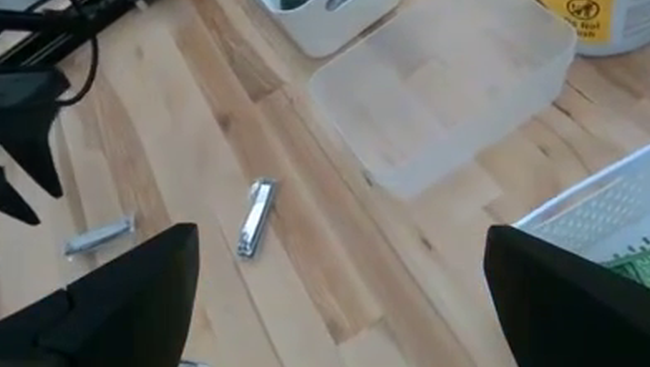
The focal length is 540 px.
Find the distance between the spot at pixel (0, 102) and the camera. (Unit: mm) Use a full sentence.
Along the camera's viewing axis, the spot at pixel (0, 102) is 391mm out.

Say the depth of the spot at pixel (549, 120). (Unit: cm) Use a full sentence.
From the viewpoint of this photo, the spot at pixel (549, 120) is 45cm away.

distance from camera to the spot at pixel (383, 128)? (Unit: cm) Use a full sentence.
The z-distance from the camera to the spot at pixel (383, 128) is 50cm.

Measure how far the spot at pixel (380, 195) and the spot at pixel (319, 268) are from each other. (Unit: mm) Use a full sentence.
The segment joining the spot at pixel (380, 195) and the spot at pixel (319, 268) has a length of 81mm.

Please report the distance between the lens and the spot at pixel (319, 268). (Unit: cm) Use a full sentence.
The camera sees the spot at pixel (319, 268) at a depth of 46cm.

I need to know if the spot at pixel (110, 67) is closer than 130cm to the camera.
yes

